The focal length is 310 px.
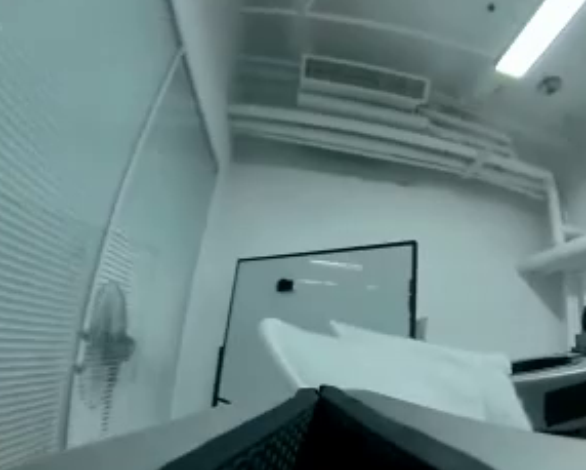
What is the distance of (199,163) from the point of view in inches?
68.97

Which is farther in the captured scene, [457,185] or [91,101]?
[457,185]

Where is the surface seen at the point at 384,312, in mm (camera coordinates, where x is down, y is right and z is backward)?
(326, 379, -1236)

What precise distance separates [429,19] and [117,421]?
9.556ft

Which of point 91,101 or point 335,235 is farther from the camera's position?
point 335,235

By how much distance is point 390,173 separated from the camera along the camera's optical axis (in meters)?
2.65

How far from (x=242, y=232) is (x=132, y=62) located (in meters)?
1.59

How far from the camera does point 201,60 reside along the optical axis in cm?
141.7

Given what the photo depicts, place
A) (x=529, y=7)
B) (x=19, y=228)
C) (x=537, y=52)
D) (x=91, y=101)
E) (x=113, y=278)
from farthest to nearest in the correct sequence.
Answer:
(x=529, y=7) → (x=537, y=52) → (x=113, y=278) → (x=91, y=101) → (x=19, y=228)

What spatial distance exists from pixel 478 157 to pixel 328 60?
4.554ft

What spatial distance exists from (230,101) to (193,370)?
6.199 ft

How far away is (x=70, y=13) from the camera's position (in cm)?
55.5

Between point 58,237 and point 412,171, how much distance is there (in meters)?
2.66

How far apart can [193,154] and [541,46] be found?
2007 millimetres

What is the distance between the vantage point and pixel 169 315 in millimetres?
1590

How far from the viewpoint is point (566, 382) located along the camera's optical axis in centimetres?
11.4

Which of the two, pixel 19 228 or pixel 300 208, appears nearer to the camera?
pixel 19 228

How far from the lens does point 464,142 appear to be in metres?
2.23

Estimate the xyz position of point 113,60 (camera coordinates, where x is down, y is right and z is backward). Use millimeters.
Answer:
(-513, -532, -779)

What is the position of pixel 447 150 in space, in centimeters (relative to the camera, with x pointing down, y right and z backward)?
(-66.4, 120.6, -221.9)

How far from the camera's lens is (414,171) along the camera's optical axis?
267.0 cm

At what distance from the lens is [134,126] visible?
0.98m

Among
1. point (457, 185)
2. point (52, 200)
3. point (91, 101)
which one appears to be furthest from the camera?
point (457, 185)
